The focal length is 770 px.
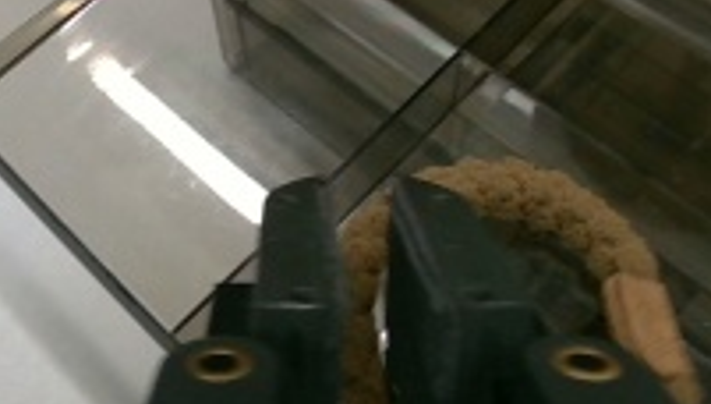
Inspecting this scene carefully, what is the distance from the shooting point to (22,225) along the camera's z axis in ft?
0.687

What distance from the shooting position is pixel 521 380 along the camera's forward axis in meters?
0.069

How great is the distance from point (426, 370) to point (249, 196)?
143 mm

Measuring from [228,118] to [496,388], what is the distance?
0.549ft

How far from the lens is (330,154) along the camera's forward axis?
0.222 m

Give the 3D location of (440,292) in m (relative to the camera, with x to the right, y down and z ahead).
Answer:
(0.008, 0.009, 0.076)

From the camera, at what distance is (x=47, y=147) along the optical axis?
221 millimetres

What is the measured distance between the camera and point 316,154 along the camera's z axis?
0.221 metres

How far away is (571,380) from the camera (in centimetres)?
6.7

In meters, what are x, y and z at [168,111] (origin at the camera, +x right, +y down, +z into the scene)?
(-0.057, -0.027, 0.228)

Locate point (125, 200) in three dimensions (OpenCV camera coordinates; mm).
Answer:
(-65, -1, 213)

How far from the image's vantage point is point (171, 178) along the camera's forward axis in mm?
217

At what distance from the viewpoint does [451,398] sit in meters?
0.073

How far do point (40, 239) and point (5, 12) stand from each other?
85 millimetres

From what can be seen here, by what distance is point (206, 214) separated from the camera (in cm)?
21.2
